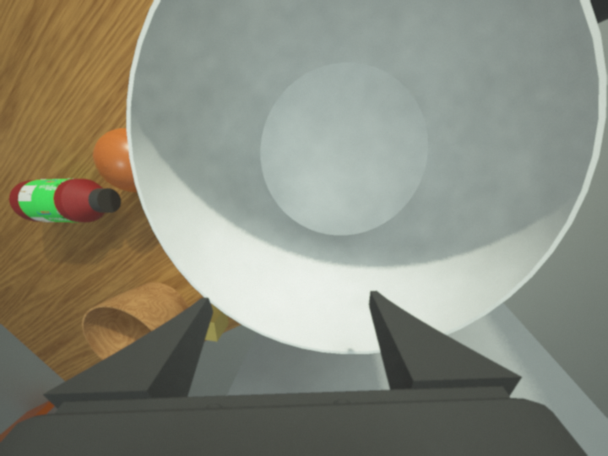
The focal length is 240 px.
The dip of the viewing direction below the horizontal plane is 66°.
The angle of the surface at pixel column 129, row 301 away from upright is 9°.
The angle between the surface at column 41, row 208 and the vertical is 86°.
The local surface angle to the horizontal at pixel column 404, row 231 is 75°.
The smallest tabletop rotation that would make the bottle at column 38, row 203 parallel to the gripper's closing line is 0°.
